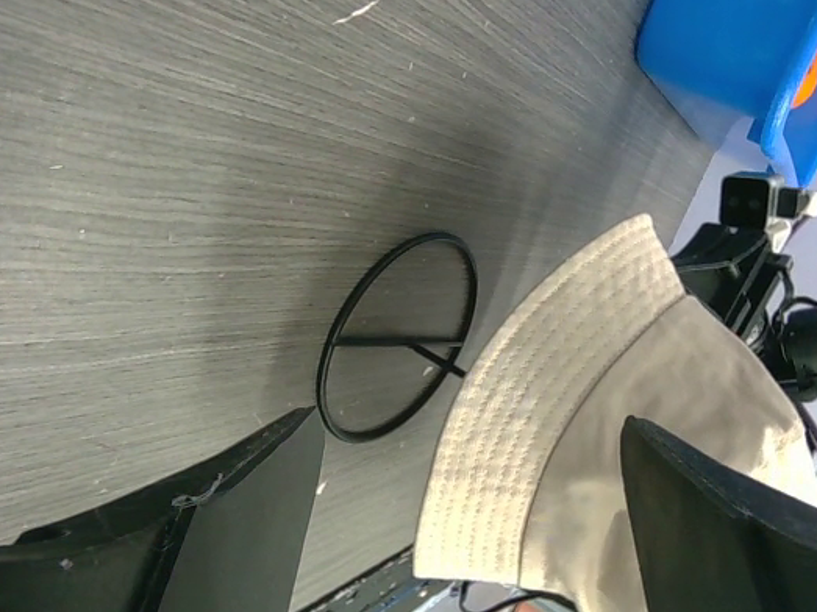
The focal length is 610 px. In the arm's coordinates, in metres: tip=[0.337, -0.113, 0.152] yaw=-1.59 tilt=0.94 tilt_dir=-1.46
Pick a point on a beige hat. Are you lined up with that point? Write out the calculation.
Beige hat: pixel (608, 345)
Spot straight below the gripper: (139, 222)
Gap right in the picture ≈ 0.119 m
Gap up in the picture ≈ -0.075 m
Picture right, in the arm's axes = (cos(yaw), sin(yaw)) = (cos(-1.59), sin(-1.59)) = (-0.019, -1.000)
Picture up, in the arm's axes = (-sin(yaw), cos(yaw)) = (1.000, -0.019)
Move = gap right × picture right + gap up × picture up = 0.119 × (-0.019, -1.000) + (-0.075) × (1.000, -0.019) = (-0.077, -0.118) m
Target = tip + move = (0.337, -0.113) + (-0.077, -0.118) = (0.260, -0.231) m
Length of the move = √((-0.077)² + (-0.118)²) = 0.141 m
Lined up (within 0.02 m)? 0.141 ≥ 0.02, so no
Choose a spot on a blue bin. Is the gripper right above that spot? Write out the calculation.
Blue bin: pixel (730, 42)
Spot straight below the gripper: (139, 222)
Gap right in the picture ≈ 0.375 m
Gap up in the picture ≈ -0.021 m (measured in the arm's xy plane; from this camera angle, the point appears above the landing spot)
Picture right, in the arm's axes = (cos(yaw), sin(yaw)) = (cos(-1.59), sin(-1.59)) = (-0.019, -1.000)
Picture up, in the arm's axes = (-sin(yaw), cos(yaw)) = (1.000, -0.019)
Move = gap right × picture right + gap up × picture up = 0.375 × (-0.019, -1.000) + (-0.021) × (1.000, -0.019) = (-0.028, -0.375) m
Target = tip + move = (0.337, -0.113) + (-0.028, -0.375) = (0.309, -0.488) m
Length of the move = √((-0.028)² + (-0.375)²) = 0.376 m
Lined up (within 0.02 m)? 0.376 ≥ 0.02, so no
